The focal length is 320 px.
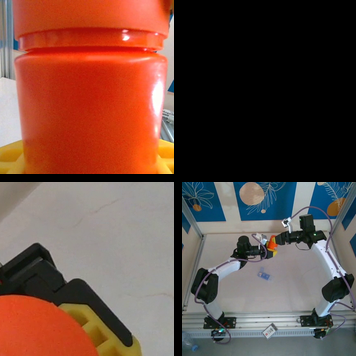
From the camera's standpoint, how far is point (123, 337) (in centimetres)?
14.6

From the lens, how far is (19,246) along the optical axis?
65.6cm

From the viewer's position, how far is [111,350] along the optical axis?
14.2cm

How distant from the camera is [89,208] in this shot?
625 millimetres

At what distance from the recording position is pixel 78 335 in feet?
0.274

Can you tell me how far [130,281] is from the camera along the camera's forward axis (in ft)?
1.666

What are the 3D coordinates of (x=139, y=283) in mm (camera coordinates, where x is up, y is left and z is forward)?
(-21, -75, 501)

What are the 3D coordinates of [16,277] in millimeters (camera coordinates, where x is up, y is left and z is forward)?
(-5, 37, 168)

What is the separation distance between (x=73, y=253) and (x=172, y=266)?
0.171 meters

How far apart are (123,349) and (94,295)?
2.7 centimetres

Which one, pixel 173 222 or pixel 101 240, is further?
pixel 101 240

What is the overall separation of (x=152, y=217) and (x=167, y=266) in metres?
0.099

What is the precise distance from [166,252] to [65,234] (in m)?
0.194

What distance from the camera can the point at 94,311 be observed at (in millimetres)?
151

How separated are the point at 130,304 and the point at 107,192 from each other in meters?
0.240

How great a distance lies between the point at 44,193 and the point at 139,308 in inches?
14.18

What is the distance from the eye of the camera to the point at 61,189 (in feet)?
2.270

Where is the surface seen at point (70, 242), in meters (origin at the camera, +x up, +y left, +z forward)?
(0.049, 0.032, 0.602)

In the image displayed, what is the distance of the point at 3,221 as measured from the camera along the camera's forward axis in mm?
722
